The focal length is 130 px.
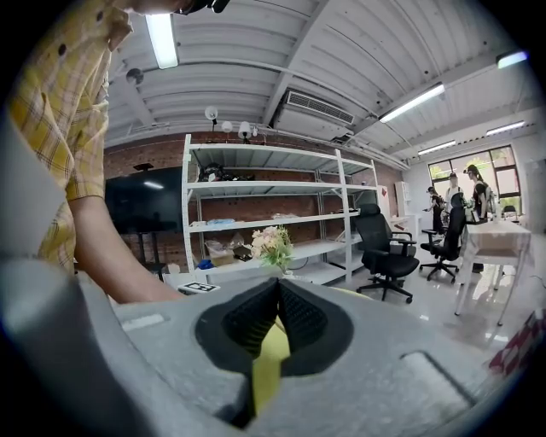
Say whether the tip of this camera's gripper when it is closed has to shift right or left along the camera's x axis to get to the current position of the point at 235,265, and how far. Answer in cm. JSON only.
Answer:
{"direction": "left", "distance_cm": 41.7}

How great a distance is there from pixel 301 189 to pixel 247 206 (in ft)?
2.882

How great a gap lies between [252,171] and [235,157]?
0.476 meters

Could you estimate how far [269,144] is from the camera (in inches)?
87.60

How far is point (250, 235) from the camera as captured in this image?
6.489 ft

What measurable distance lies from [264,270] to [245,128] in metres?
2.065

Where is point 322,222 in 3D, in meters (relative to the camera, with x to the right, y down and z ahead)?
(0.897, 0.119, 2.373)

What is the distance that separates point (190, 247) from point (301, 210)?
182.9 cm

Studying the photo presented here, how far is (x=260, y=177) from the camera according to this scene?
210.6 cm

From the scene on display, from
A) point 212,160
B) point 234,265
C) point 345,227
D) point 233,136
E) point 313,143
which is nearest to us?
point 234,265

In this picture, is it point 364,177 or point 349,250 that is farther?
point 364,177

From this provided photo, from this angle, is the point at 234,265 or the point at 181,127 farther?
the point at 181,127

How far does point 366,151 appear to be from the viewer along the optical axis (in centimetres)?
283.4

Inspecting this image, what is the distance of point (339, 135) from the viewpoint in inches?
90.40

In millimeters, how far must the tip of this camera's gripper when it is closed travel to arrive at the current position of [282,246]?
335

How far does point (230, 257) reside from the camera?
131.4cm

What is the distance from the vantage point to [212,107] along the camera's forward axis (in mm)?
1185

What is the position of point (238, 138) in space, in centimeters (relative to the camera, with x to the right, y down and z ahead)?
(-67.2, -139.9, 208.9)

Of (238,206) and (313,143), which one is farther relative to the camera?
(313,143)

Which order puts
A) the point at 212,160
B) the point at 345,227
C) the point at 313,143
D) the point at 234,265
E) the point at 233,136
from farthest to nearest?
the point at 313,143
the point at 233,136
the point at 345,227
the point at 212,160
the point at 234,265

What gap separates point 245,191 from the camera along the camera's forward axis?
68.85 inches

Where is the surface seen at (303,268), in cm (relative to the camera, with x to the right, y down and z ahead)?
(47.2, 89.7, 209.9)

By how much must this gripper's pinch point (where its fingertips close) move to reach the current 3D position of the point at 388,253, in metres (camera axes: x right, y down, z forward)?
(1.096, 0.313, 0.882)

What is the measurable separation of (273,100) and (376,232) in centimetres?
237.5

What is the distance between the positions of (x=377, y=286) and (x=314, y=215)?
5.109 ft

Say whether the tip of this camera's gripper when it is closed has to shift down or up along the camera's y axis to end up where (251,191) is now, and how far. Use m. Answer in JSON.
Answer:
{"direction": "up", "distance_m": 0.399}

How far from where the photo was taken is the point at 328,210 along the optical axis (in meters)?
2.491
